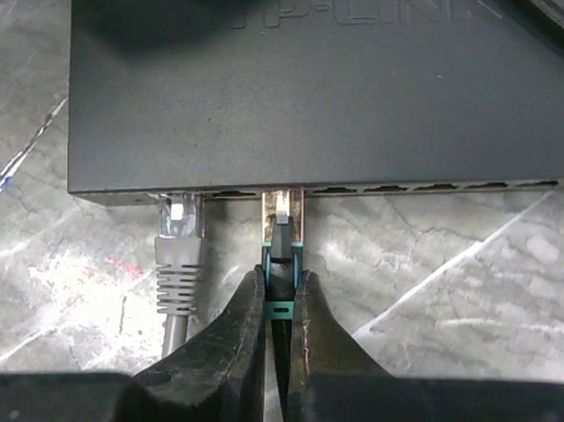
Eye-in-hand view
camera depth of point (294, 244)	0.148 meters
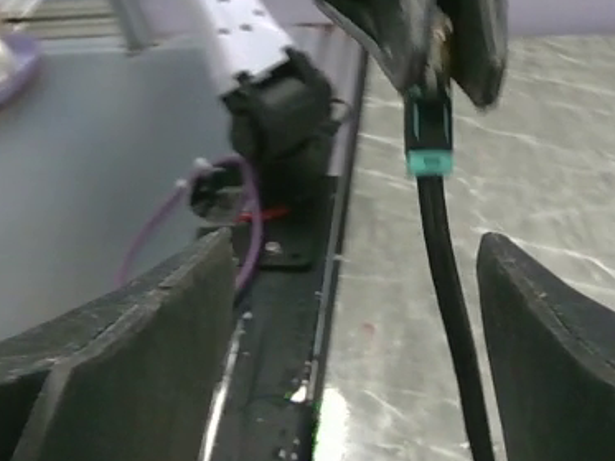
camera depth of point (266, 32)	0.522 meters
